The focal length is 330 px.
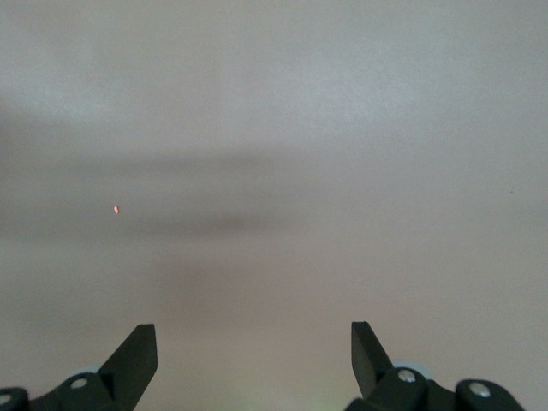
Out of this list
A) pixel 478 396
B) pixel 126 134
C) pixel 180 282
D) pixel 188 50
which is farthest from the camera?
pixel 180 282

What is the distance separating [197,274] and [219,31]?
0.410 metres

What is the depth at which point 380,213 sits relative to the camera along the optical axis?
55.8 centimetres

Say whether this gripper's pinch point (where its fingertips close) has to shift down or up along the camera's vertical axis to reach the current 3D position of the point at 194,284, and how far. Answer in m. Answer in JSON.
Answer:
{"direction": "down", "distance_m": 0.084}

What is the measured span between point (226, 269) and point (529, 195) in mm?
524

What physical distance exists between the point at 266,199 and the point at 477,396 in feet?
1.582

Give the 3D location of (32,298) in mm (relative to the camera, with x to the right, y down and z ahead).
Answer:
(-478, 179, 642)

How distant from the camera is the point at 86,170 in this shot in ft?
1.871

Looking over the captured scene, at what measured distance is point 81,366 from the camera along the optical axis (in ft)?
2.221

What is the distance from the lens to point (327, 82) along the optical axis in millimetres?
511

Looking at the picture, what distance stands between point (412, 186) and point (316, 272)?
220 mm

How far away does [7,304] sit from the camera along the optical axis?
2.130 ft

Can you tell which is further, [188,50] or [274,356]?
[274,356]

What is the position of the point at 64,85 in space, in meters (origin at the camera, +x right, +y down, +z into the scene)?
(-0.346, -0.199, 0.536)

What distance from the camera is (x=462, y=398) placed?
0.093 m

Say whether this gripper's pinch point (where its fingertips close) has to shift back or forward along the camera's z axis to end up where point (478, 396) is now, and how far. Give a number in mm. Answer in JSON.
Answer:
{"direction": "back", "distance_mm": 72}

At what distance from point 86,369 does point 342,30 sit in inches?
31.43

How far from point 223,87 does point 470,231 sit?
18.60 inches

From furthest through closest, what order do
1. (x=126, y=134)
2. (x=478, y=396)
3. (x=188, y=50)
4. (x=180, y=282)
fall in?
(x=180, y=282), (x=126, y=134), (x=188, y=50), (x=478, y=396)

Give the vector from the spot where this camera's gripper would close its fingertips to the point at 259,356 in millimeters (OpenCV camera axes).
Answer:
(-23, 233, 480)

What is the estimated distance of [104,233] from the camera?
0.598 meters

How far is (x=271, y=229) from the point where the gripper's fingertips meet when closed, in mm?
414

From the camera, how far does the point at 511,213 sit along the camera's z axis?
0.544 meters

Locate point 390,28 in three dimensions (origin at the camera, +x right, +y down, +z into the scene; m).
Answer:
(0.170, -0.264, 0.487)

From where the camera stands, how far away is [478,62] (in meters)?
0.491

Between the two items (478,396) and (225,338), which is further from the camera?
(225,338)
